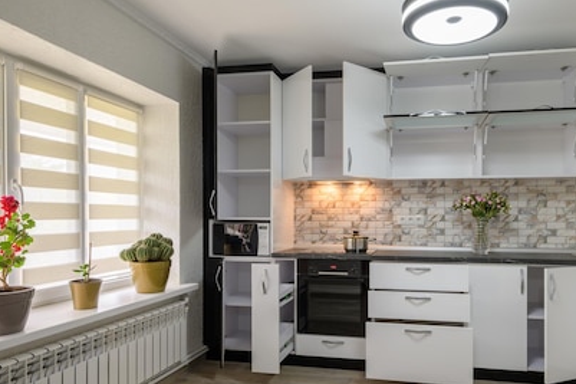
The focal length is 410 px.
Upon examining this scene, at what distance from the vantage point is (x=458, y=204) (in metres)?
3.18

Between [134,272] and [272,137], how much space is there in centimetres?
135

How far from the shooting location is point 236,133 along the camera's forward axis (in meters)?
3.59

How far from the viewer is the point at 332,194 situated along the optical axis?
3582 mm

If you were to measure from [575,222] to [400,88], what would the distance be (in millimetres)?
1741

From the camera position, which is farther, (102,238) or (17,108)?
(102,238)

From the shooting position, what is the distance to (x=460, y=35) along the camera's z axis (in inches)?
81.7

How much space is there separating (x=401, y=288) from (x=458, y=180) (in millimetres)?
1114

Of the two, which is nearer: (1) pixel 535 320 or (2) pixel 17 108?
(2) pixel 17 108

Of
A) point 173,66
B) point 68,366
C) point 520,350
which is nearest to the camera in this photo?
point 68,366

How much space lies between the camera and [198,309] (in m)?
3.32

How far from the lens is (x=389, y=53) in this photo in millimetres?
3075

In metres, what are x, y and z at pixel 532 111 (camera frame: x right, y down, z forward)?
(1.62, -0.54, 2.60)

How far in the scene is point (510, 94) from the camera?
3.10 meters

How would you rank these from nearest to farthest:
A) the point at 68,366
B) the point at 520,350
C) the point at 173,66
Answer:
the point at 68,366, the point at 520,350, the point at 173,66

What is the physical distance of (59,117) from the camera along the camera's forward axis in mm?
2547

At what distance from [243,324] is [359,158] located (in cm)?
173

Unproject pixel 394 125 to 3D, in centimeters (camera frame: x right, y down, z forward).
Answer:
(82, -50, 312)

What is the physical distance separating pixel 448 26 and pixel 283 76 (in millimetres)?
1727

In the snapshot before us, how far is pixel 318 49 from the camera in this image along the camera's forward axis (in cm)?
310

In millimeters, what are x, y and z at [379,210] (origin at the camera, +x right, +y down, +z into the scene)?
(793, 161, 3448)

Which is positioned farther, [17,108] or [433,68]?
[433,68]

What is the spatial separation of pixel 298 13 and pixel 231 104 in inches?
48.5
